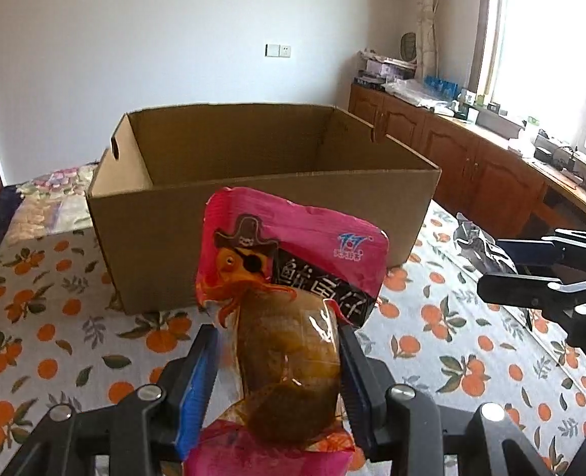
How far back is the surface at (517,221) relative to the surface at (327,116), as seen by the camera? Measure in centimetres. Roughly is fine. Just about 70 cm.
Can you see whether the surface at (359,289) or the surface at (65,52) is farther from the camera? Looks like the surface at (65,52).
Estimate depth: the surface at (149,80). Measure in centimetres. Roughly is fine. Somewhere near 156 cm.
